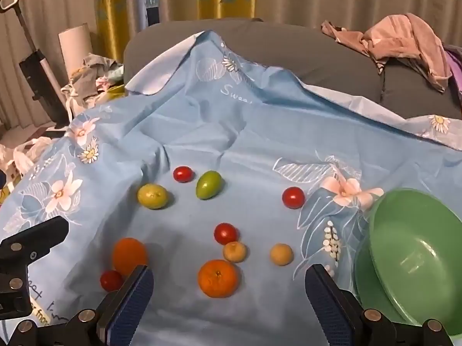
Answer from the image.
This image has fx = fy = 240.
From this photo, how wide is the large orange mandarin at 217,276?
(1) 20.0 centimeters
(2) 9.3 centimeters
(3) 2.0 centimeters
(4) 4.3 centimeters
4

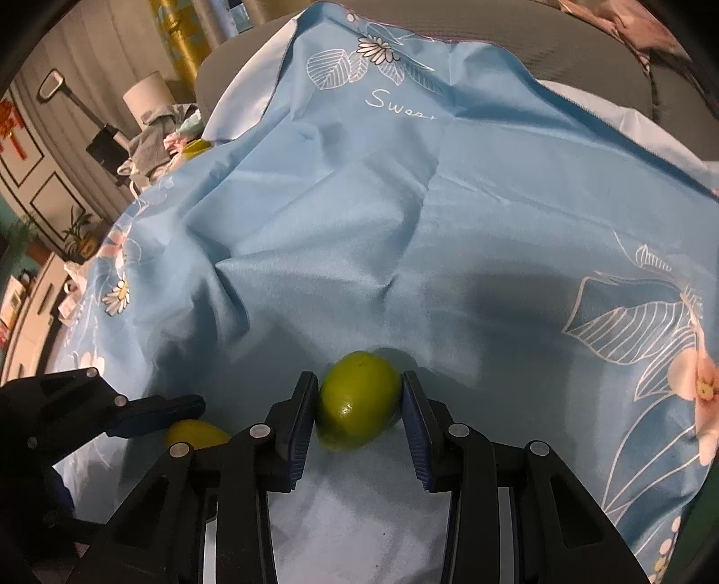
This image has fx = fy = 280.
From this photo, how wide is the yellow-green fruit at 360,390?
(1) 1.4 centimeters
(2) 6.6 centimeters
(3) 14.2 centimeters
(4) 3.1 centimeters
4

